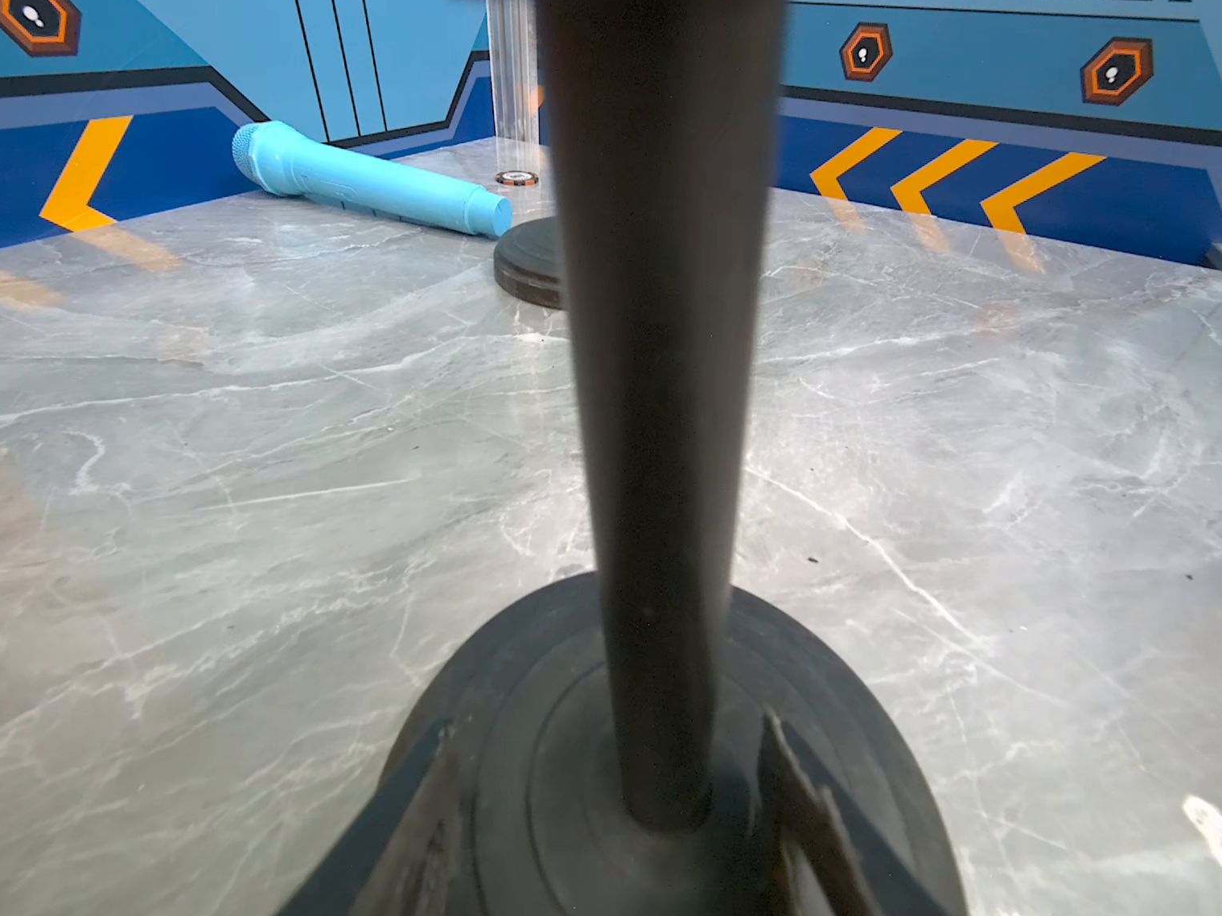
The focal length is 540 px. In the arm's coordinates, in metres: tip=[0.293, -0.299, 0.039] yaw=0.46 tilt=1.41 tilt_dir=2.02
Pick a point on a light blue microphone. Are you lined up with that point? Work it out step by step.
Light blue microphone: at (368, 180)
Where the gripper would land if lowered straight down: (605, 824)
Gap right in the image ≈ -0.176 m
Gap up in the image ≈ 0.371 m
Image right, in the arm's axes = (cos(yaw), sin(yaw)) = (cos(0.46), sin(0.46)) = (0.896, 0.444)
Image up, in the arm's axes = (-sin(yaw), cos(yaw)) = (-0.444, 0.896)
Move = gap right · image right + gap up · image up = -0.176 · (0.896, 0.444) + 0.371 · (-0.444, 0.896) = (-0.322, 0.254) m
Target = tip + move = (0.293, -0.299) + (-0.322, 0.254) = (-0.029, -0.045) m
Length of the move = √((-0.322)² + 0.254²) = 0.410 m
Lined up (within 0.02 m)? 0.410 ≥ 0.02, so no
